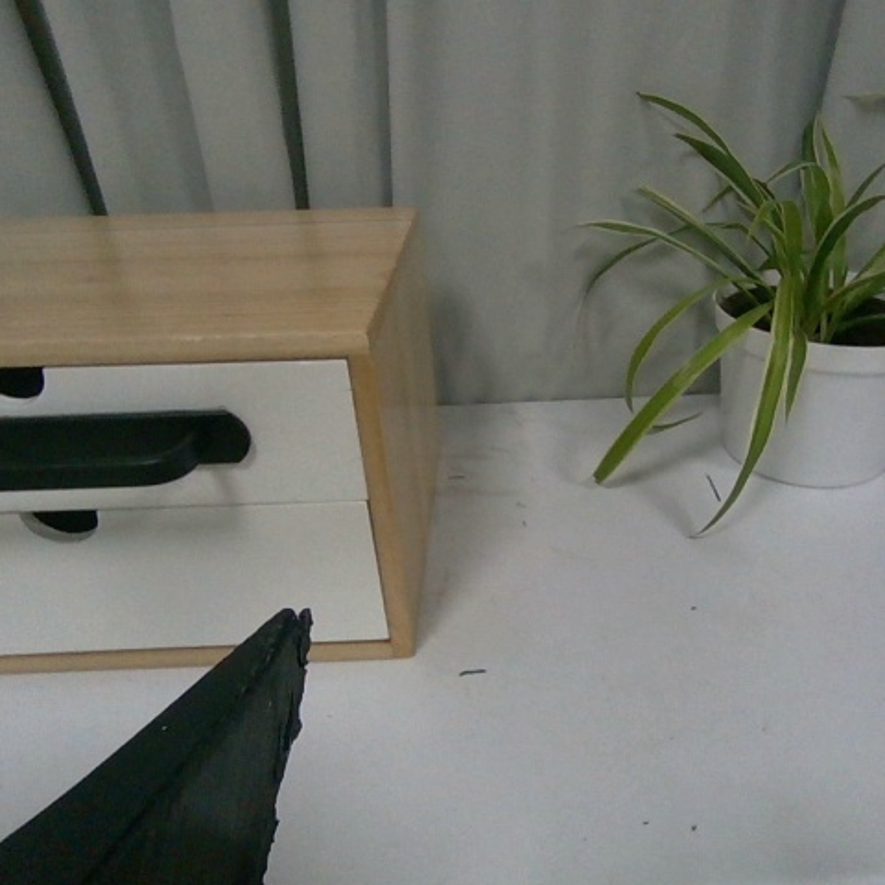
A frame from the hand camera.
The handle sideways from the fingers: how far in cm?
left by 17.7

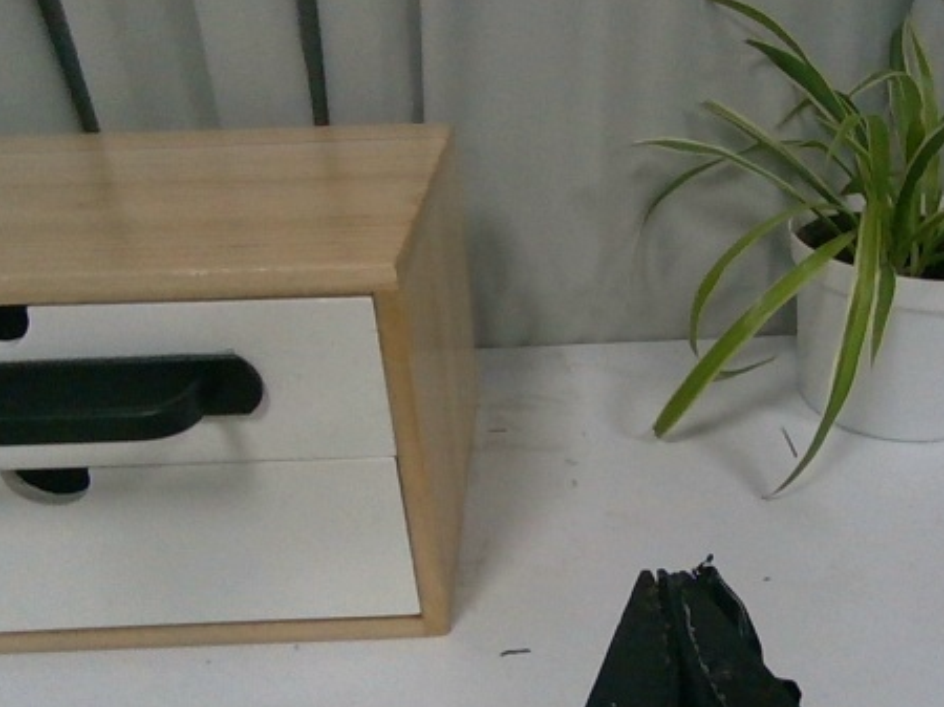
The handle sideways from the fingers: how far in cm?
left by 20.7

